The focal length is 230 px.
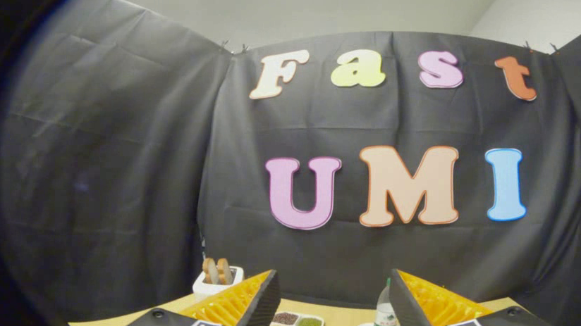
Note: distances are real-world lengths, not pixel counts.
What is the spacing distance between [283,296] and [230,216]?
1.454 ft

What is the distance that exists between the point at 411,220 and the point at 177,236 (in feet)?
3.26

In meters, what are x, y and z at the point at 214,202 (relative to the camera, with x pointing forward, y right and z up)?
(1.024, -0.359, -0.199)

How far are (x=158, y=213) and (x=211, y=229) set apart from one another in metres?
0.27

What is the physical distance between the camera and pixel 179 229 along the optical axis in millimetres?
953

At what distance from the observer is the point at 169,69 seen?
3.285 ft

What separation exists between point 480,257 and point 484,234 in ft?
0.32

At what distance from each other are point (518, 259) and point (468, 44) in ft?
3.67

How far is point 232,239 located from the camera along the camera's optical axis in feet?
3.08

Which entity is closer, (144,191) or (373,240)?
(373,240)

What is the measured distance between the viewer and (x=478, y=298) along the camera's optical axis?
47.2cm

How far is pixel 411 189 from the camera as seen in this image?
698 millimetres

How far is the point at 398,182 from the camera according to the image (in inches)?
28.46

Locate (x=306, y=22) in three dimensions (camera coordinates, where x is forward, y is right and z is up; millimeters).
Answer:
(1384, 40, 1171)

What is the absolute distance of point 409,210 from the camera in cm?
68.4

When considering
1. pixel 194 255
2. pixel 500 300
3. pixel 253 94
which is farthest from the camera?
pixel 253 94

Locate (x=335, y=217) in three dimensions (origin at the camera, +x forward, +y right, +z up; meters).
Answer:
(0.785, 0.154, -0.223)

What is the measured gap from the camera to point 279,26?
57.91 inches

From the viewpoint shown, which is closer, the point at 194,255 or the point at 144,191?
the point at 144,191

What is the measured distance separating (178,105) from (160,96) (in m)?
0.12

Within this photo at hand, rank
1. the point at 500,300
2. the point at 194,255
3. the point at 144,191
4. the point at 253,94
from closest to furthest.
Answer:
the point at 500,300 < the point at 144,191 < the point at 194,255 < the point at 253,94

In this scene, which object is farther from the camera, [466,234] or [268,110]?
[268,110]

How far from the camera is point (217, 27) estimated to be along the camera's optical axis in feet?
4.61
